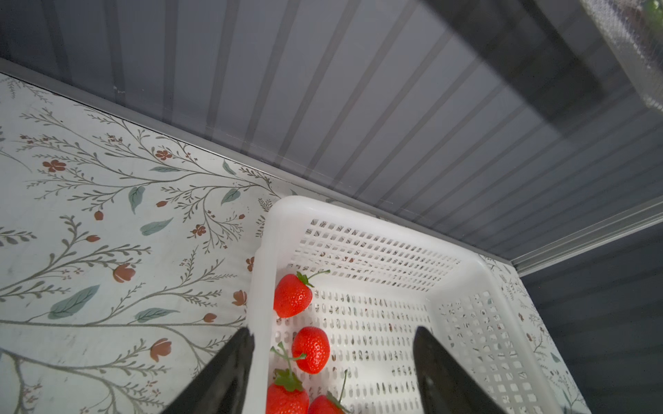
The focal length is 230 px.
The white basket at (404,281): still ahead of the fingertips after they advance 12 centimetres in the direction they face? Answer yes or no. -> Yes
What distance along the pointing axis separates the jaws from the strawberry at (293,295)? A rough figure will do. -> 12 centimetres
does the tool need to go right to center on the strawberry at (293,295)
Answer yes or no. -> No
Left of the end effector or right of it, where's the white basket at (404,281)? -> Right
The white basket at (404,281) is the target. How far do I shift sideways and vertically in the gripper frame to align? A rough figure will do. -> Right 11 centimetres, down 16 centimetres
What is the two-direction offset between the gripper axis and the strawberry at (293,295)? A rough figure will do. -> Left 4 centimetres, down 10 centimetres
